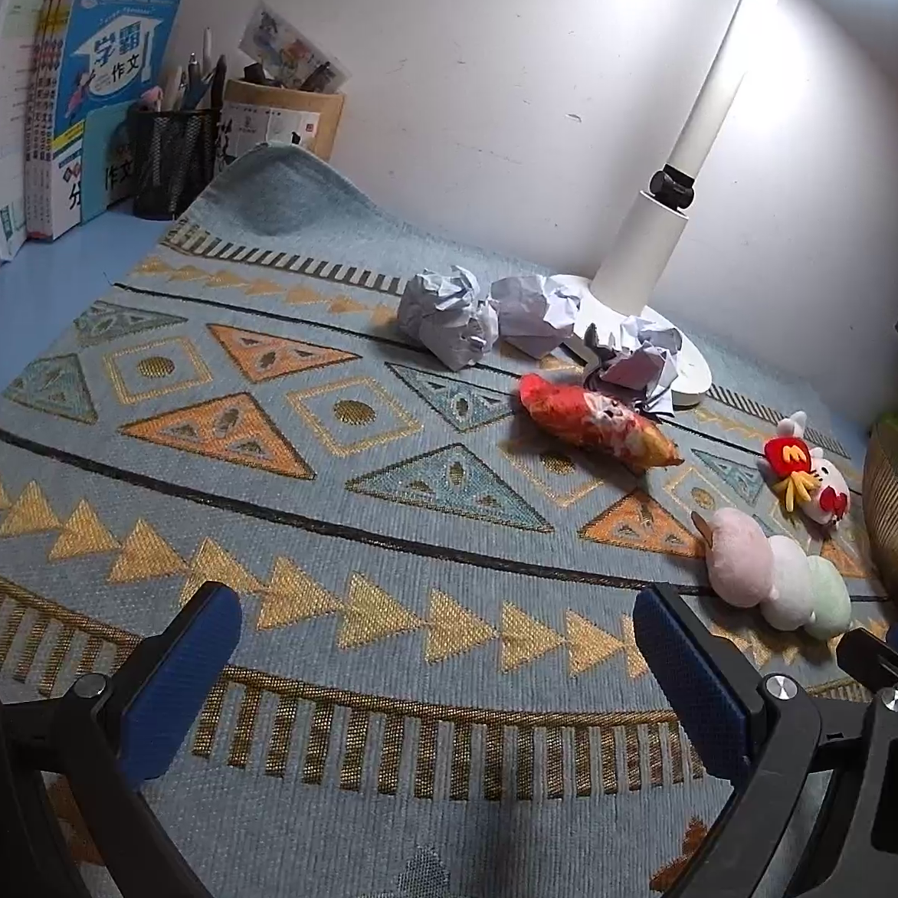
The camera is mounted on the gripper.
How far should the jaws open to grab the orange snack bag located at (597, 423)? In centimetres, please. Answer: about 2.6 cm
